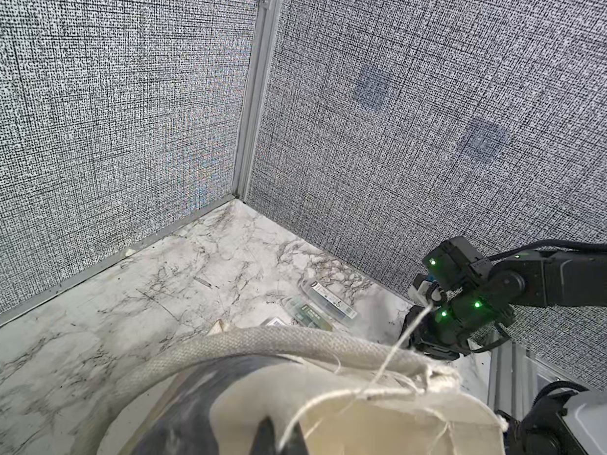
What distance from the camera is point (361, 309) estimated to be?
0.697m

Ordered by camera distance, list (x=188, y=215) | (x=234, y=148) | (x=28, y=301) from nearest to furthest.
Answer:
(x=28, y=301) → (x=188, y=215) → (x=234, y=148)

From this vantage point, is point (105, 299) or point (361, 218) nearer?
point (105, 299)

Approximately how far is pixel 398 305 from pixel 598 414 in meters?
0.376

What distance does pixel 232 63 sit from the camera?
27.28 inches

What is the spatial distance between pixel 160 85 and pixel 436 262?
52.1 cm

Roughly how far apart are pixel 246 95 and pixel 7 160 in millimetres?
502

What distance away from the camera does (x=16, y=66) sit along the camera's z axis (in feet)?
1.182

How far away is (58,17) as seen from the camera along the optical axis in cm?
38.2

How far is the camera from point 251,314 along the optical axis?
595 mm

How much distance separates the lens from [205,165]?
74.8 centimetres

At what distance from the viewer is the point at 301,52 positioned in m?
0.715

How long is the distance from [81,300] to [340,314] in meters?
0.475

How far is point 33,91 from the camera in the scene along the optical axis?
38.5cm

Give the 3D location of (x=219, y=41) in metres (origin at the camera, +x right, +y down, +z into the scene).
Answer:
(-0.165, -0.335, 0.637)

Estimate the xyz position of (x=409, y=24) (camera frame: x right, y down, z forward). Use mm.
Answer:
(181, -332, 622)

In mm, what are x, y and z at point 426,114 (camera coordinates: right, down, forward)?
(225, -196, 658)

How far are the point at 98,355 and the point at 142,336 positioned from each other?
0.067 meters

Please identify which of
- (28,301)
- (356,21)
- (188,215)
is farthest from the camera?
(188,215)

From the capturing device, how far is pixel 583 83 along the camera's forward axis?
1.829 ft

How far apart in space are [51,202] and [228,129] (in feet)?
1.356
